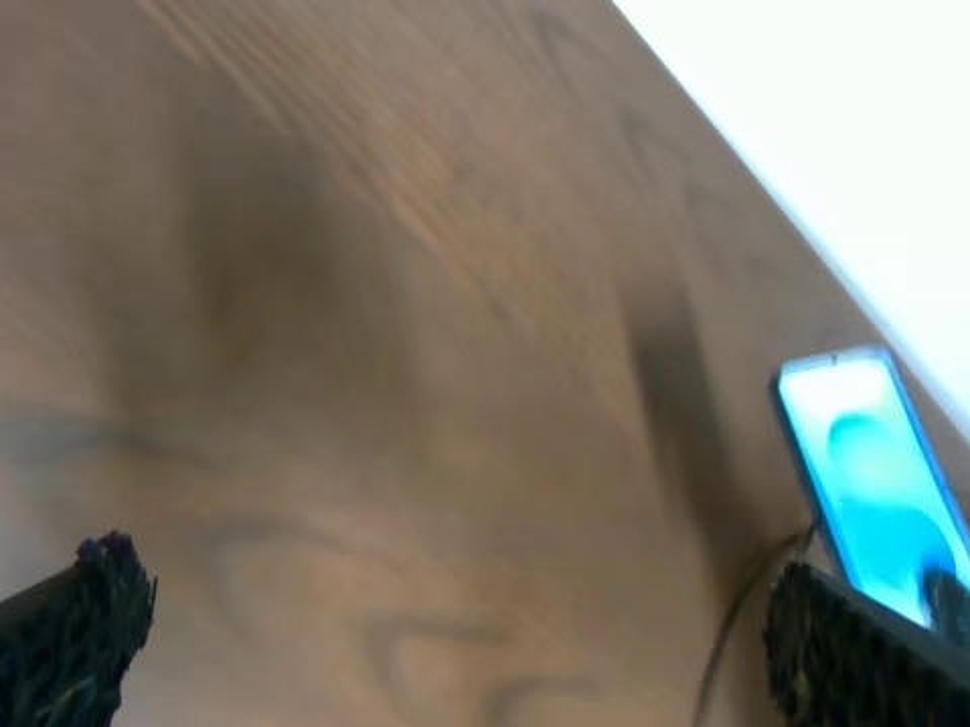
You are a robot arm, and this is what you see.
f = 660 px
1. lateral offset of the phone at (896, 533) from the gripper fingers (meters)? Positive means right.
+0.214
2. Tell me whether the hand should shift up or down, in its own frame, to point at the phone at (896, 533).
down
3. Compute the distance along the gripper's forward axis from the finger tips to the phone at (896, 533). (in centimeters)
18.1
